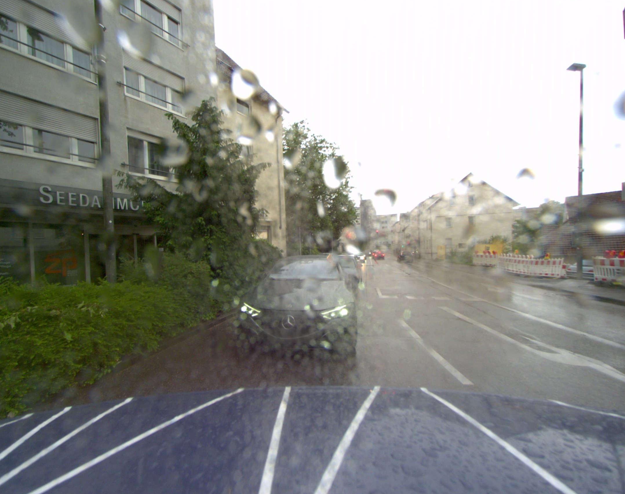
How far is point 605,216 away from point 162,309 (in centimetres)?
5239

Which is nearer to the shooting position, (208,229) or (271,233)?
(208,229)

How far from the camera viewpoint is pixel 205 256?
246 inches

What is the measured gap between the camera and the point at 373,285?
1357 cm

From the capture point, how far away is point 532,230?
7041cm

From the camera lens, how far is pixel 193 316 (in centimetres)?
513

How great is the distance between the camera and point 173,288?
16.7 feet

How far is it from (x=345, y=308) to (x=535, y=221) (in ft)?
277

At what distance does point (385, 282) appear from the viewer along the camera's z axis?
1472 cm

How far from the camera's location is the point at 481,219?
37995 mm

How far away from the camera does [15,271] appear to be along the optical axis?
7.78 meters

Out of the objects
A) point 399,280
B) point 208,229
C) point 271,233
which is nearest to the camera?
point 208,229

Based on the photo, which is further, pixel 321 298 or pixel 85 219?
pixel 85 219

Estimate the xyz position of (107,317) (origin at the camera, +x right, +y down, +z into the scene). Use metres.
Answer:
(-2.95, 1.01, 3.49)

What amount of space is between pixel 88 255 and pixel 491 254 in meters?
27.1

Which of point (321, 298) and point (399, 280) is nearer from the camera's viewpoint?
point (321, 298)

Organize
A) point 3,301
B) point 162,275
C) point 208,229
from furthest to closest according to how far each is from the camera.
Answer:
1. point 208,229
2. point 162,275
3. point 3,301

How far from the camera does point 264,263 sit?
10.3 meters

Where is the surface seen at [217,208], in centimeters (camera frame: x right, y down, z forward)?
(-277, -109, 735)

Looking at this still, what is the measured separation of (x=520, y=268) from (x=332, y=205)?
16.4 meters

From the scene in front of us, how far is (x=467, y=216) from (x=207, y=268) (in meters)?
40.0

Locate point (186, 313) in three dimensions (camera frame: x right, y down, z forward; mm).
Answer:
(-2500, 1305, 4916)

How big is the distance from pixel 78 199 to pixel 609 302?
627 inches
